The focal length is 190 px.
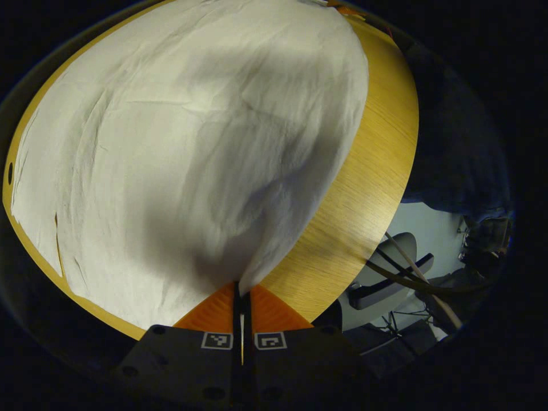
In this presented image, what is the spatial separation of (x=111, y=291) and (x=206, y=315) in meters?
0.13

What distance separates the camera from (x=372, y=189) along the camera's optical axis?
0.395ft

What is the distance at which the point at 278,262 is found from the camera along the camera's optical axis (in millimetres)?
121

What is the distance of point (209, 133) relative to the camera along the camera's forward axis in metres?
0.10

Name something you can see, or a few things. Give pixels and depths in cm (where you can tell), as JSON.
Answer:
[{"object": "creased off-white cloth trousers", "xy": [173, 149], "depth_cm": 9.6}, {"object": "grey chair", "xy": [402, 248]}]

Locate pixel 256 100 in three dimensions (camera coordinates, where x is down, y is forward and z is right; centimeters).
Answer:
(-7.5, 9.7, -0.8)

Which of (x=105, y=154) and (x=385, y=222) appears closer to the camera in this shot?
(x=105, y=154)

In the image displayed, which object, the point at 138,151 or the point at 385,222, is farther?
the point at 385,222

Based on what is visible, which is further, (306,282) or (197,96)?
(306,282)

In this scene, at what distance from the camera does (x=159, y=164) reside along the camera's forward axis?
0.316 feet

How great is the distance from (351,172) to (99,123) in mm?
191

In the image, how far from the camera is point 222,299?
10.2 centimetres

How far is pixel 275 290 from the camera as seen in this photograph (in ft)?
0.42

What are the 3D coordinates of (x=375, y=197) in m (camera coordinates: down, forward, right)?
(-0.007, 0.122, 0.077)

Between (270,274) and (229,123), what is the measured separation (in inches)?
4.69

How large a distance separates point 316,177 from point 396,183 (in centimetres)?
7.5

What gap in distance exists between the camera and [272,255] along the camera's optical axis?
0.12m

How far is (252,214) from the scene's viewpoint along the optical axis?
0.370ft
